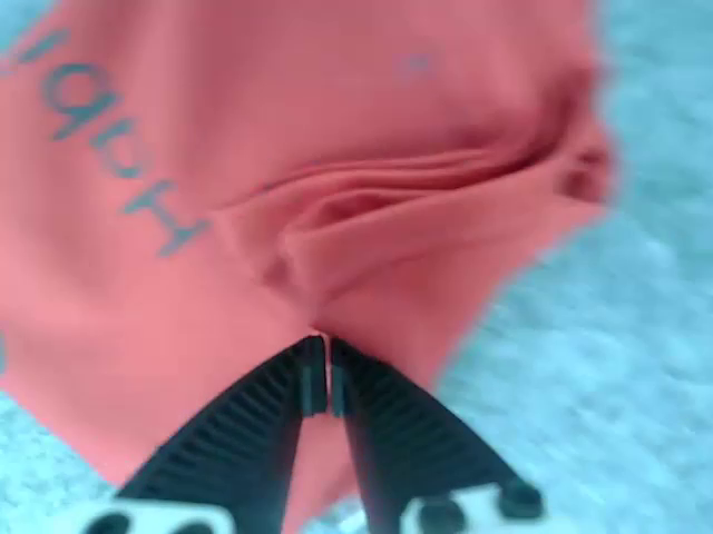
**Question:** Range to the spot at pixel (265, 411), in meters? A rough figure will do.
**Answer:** Relative to the camera, the spot at pixel (265, 411) sits at a depth of 0.10 meters.

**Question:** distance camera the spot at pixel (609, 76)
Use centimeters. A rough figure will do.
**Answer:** In camera coordinates, the spot at pixel (609, 76) has a depth of 13 centimeters.

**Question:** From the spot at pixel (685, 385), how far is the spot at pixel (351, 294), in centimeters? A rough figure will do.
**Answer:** Taking depth into account, the spot at pixel (685, 385) and the spot at pixel (351, 294) are 12 centimeters apart.

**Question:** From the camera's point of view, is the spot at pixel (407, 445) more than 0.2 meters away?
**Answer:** No

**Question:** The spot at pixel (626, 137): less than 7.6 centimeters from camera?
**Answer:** No

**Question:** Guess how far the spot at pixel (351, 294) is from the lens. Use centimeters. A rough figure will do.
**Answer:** The distance from the camera to the spot at pixel (351, 294) is 13 centimeters.

